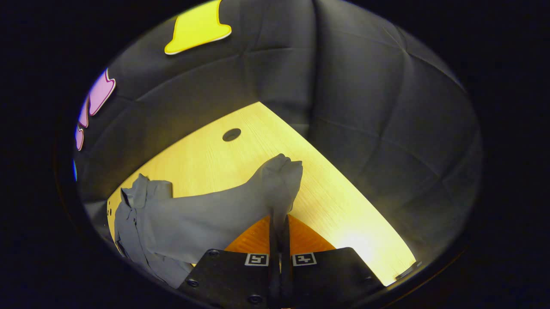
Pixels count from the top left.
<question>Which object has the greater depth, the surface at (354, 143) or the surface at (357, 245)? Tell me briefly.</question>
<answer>The farther one is the surface at (354, 143).</answer>
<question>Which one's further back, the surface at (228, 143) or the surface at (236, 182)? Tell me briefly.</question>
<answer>The surface at (228, 143) is the farther one.</answer>
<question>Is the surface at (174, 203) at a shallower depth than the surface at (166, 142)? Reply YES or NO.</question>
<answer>YES</answer>
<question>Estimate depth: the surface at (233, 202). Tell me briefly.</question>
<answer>Its depth is about 20.7 centimeters.</answer>
